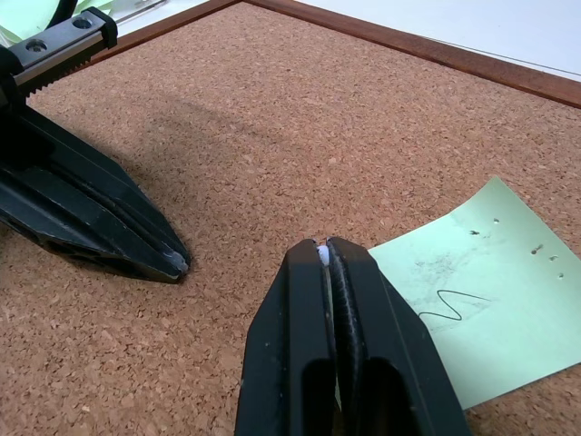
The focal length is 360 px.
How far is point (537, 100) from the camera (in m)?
0.162
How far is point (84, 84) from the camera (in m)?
0.212
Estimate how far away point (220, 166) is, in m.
0.152
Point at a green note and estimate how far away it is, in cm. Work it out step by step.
Position in the image: (472, 318)
Opposite edges: (449, 213), (546, 375)
Apparent size = √((546 - 449)² + (375 - 213)²) = 189 px
Actual size ≈ 5.4 cm
Depth = focal length × actual size / apparent size = 360 × 5.4 / 189 = 10.3 cm
